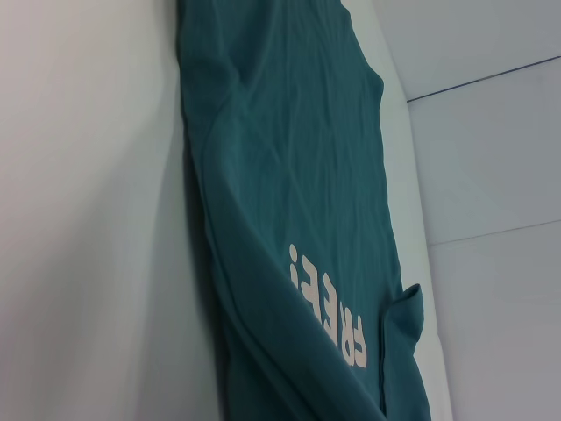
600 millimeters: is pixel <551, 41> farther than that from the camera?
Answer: yep
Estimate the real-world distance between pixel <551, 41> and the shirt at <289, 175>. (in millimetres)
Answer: 974
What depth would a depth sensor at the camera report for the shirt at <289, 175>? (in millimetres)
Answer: 402
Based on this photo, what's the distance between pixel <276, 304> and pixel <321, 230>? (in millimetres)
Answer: 199
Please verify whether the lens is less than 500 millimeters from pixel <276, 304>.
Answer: yep
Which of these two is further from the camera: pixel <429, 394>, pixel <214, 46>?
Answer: pixel <429, 394>
